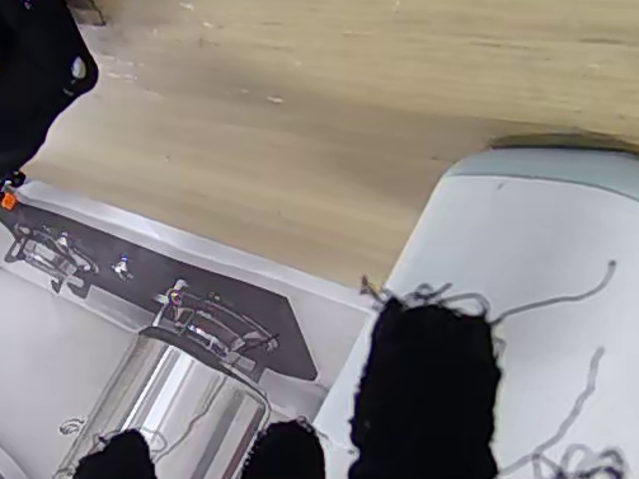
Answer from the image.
Are the camera and pixel [578, 228] separated by more than 100 mm?
(a) Yes
(b) No
=> a
Estimate the camera's range to pixel [195, 370].
(a) 768 mm
(b) 1607 mm
=> a
In this image, is pixel [120, 254] over 600 mm away from the camera?
(a) No
(b) Yes
=> b
Tell me if pixel [607, 172] is farther away than pixel [177, 151].
(a) Yes
(b) No
=> b
Straight-line distance, pixel [177, 151] to pixel [195, 370]?
(a) 245 mm
(b) 361 mm
(c) 532 mm
=> b
